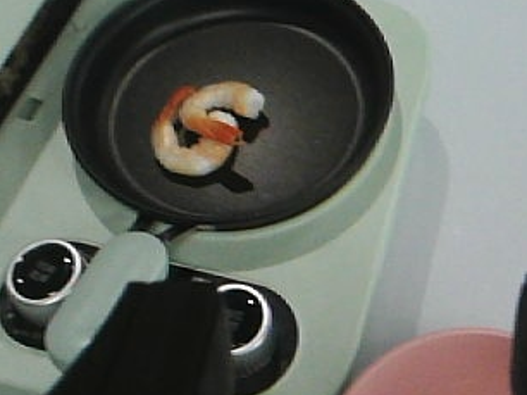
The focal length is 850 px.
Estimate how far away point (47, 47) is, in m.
0.468
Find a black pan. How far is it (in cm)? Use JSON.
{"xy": [278, 30], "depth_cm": 47.6}
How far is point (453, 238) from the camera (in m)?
0.460
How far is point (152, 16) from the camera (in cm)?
46.3
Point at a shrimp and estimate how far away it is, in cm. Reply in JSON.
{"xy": [228, 95], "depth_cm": 43.1}
